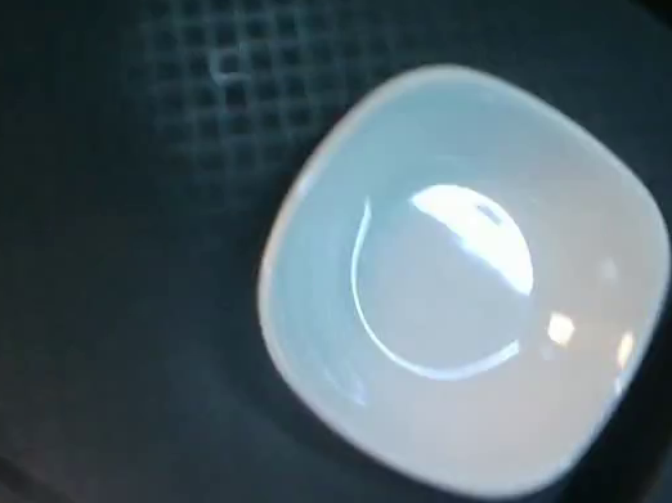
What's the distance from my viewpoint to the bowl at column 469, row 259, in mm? Approximately 404 millimetres.
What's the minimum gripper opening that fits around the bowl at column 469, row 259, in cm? Approximately 13.1 centimetres.
